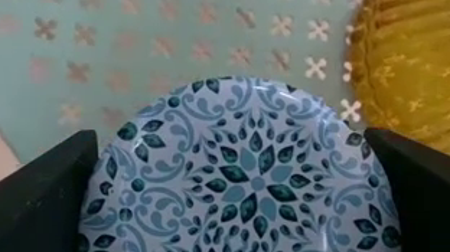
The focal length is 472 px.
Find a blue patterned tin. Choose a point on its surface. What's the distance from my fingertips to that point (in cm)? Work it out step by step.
Where the fingertips would meet: at (244, 155), depth ≈ 10.9 cm
Blue patterned tin: at (235, 199), depth ≈ 8.8 cm
Ahead = object depth − fingertip depth = 8.8 − 10.9 = -2.1 cm
Right of the fingertips ≈ -0.4 cm
Down from the fingertips ≈ 0.5 cm
Distance = √(ahead² + right² + down²) = √((-2.1)² + (-0.4)² + 0.5²) = 2.2 cm
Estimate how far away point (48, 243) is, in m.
0.076
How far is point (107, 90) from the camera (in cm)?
13.1
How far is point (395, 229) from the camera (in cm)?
8.7
